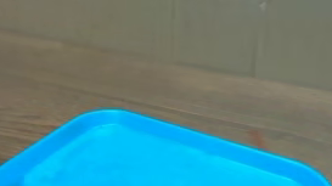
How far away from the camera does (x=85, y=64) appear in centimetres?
67.4

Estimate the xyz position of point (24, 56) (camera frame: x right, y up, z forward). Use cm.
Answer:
(-25.2, 6.6, 71.0)

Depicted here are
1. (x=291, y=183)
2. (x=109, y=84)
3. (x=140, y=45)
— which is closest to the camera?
(x=291, y=183)

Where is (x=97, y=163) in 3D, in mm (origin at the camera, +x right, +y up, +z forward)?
(-71, -74, 419)

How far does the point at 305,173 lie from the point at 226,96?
202mm

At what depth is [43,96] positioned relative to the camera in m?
0.569

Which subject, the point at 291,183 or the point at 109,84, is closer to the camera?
the point at 291,183

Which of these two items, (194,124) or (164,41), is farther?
(164,41)

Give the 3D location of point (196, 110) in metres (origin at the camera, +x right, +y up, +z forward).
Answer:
(0.041, -0.022, 0.529)

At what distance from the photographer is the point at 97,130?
47.6 cm

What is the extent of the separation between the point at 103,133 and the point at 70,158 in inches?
2.29

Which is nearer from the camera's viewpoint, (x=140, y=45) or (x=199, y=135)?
(x=199, y=135)

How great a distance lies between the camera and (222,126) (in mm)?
489

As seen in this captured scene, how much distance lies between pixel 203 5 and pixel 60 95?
0.261m

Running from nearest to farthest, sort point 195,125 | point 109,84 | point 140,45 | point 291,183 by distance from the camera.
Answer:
point 291,183, point 195,125, point 109,84, point 140,45

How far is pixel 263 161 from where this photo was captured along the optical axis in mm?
407

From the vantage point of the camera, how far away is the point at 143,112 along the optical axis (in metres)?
0.523

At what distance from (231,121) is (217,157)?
0.283 ft

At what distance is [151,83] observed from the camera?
60.7 centimetres

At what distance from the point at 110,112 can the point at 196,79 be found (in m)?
0.181

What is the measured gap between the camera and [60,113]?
524 millimetres

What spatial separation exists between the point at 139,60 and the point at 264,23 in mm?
224

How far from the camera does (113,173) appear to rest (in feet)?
1.325
